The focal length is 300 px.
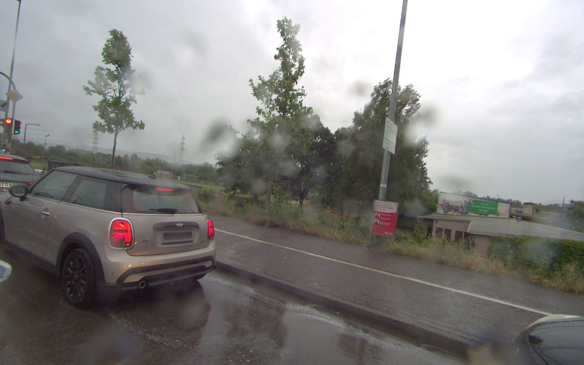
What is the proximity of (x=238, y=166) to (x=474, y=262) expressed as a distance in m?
42.3

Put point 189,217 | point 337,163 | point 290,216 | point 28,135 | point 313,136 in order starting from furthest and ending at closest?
point 337,163
point 28,135
point 313,136
point 290,216
point 189,217

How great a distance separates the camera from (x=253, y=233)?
8.28 metres

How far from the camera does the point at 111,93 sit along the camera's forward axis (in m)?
16.8

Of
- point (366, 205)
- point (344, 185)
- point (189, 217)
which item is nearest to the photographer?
point (189, 217)

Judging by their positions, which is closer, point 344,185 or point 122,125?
point 122,125

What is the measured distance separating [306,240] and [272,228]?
4.86ft

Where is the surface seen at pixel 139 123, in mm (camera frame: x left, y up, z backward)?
(8763, 3654, -17077)

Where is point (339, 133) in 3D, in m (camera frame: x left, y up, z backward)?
(-6.05, 7.17, -39.22)

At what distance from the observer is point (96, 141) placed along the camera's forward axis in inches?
825

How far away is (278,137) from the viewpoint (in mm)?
11105

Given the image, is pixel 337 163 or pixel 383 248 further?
pixel 337 163

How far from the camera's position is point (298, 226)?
9202mm

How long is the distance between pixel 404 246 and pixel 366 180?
25.7m

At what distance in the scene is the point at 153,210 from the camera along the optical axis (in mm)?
3562

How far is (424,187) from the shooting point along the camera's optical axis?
51.7 meters

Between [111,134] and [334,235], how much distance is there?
1475 centimetres

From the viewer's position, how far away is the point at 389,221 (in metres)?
7.98

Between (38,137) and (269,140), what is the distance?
16826 mm

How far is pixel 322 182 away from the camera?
4785 cm

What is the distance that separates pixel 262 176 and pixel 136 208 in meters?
45.5

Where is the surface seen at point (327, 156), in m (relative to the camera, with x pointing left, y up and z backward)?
(-5.19, 4.98, -45.35)

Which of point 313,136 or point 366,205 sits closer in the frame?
point 313,136
